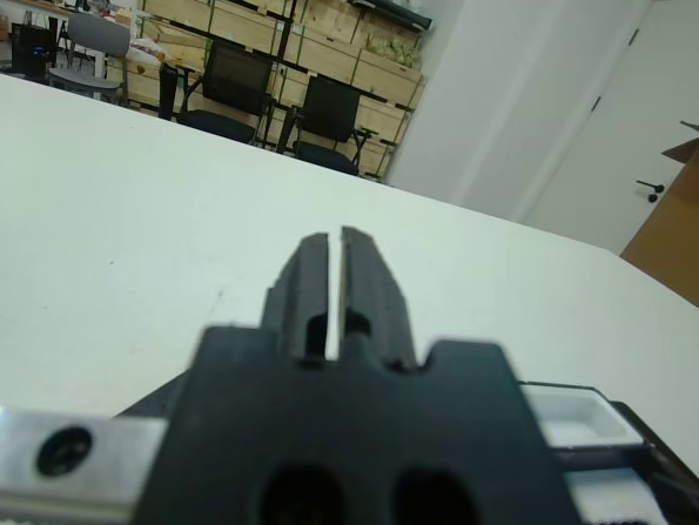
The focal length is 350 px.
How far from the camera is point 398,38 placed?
3.371 meters

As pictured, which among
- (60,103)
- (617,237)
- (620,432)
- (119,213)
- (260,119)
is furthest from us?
(260,119)

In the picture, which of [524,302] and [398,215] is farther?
[398,215]

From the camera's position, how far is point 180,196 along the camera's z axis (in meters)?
0.368

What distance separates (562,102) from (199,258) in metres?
3.539

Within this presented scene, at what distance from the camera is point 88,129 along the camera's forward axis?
18.13 inches

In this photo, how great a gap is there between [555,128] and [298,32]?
237.2cm

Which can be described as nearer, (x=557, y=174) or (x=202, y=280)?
(x=202, y=280)

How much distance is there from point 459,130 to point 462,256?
2962 mm

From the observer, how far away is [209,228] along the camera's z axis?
1.065ft

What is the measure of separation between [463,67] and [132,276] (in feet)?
10.957

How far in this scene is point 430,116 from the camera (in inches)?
121.81

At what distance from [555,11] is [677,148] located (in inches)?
57.93

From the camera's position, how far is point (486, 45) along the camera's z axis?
2868 mm

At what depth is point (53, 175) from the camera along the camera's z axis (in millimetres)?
314

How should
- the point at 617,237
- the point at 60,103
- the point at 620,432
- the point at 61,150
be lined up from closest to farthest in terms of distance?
the point at 620,432, the point at 61,150, the point at 60,103, the point at 617,237

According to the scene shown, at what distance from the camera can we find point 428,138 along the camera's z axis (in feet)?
10.351

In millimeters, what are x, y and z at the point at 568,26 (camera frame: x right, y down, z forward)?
(1706, -1847, 2777)

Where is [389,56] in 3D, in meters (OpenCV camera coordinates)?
(0.380, -1.974, 3.386)

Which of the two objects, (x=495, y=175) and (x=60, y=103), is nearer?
(x=60, y=103)

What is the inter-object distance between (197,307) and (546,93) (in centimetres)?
353.0

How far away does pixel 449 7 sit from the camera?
295.4 cm

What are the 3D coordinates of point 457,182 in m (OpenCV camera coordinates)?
(0.995, -0.737, 3.267)
